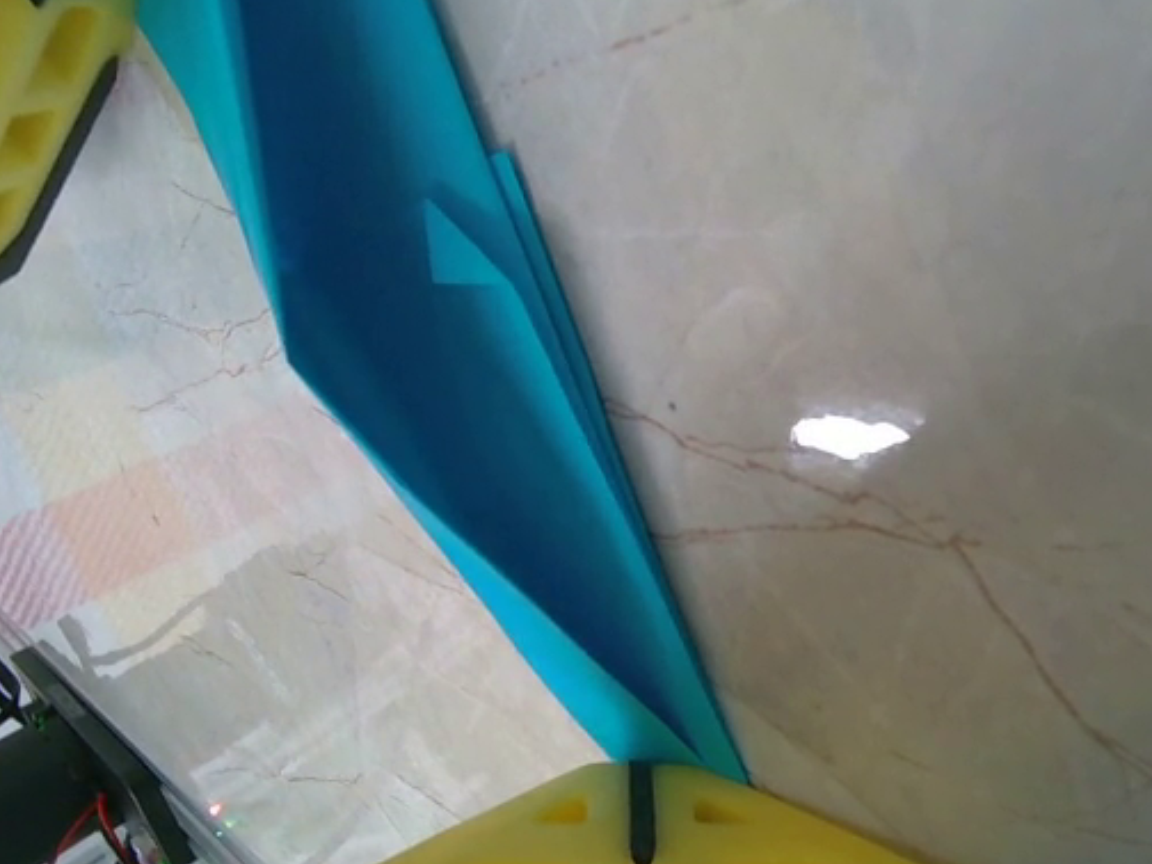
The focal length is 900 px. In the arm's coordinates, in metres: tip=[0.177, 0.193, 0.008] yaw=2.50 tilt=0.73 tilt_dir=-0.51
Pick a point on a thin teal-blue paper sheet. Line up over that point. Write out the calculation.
Thin teal-blue paper sheet: pixel (396, 243)
Where the gripper would land: (667, 794)
Error right in the image ≈ -0.026 m
Error up in the image ≈ 0.055 m
Image right, in the arm's axes = (cos(yaw), sin(yaw)) = (cos(2.50), sin(2.50)) = (-0.801, 0.598)
Image up, in the arm's axes = (-sin(yaw), cos(yaw)) = (-0.598, -0.801)
Move = error right · image right + error up · image up = -0.026 · (-0.801, 0.598) + 0.055 · (-0.598, -0.801) = (-0.012, -0.060) m
Goal = tip + move = (0.177, 0.193) + (-0.012, -0.060) = (0.165, 0.133) m
Distance to move = √((-0.012)² + (-0.060)²) = 0.061 m
Lined up before the move (within 0.02 m)? 0.061 ≥ 0.02, so no
